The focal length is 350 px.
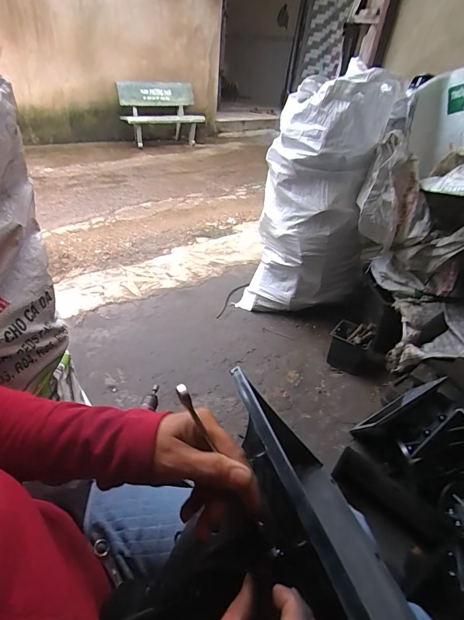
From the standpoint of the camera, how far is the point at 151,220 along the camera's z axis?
9.279 feet

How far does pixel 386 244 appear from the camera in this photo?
1.264 metres

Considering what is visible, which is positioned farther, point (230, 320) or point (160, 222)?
point (160, 222)

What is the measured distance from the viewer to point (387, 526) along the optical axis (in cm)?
78.4

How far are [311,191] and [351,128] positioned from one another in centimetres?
22.2

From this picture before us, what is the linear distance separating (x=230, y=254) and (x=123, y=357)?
103.2cm

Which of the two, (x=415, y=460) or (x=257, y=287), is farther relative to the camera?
(x=257, y=287)

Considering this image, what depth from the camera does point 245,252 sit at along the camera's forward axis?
2121 millimetres

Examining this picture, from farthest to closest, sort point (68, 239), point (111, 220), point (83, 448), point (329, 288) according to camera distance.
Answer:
point (111, 220) → point (68, 239) → point (329, 288) → point (83, 448)

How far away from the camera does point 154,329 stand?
1.410m

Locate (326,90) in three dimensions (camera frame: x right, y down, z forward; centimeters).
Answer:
(30.0, -69.8, 116.8)

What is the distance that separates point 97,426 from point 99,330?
3.738 feet

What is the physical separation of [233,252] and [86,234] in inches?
44.50

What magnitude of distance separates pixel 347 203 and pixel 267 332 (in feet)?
1.842

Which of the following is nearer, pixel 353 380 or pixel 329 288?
pixel 353 380

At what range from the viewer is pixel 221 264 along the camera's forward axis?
194.1cm

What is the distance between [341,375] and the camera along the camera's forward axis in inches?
50.74

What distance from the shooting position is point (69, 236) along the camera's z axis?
2410 mm

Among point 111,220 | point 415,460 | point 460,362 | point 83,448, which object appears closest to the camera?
point 83,448

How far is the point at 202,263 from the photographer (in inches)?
77.07

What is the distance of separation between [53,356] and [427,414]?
38.18 inches

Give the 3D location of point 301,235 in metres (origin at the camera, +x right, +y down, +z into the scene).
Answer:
(0.252, -0.271, 1.314)

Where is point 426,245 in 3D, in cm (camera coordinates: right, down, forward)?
(62.4, -20.5, 117.1)
